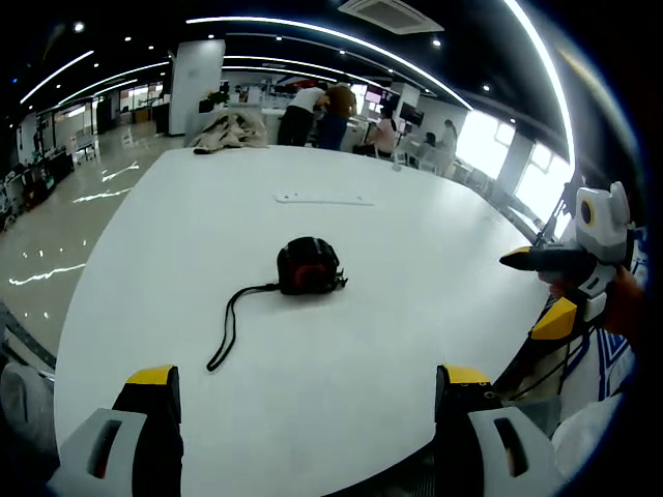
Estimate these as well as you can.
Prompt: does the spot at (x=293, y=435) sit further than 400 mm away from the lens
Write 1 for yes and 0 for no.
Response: 0

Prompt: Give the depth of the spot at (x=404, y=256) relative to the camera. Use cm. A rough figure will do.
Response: 48 cm

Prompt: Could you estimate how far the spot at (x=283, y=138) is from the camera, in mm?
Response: 2653 mm

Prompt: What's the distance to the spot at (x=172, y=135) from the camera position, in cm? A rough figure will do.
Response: 373 cm

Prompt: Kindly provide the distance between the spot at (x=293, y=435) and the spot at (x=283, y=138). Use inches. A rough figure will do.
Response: 124 in

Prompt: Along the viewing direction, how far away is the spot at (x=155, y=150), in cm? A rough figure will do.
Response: 295 cm

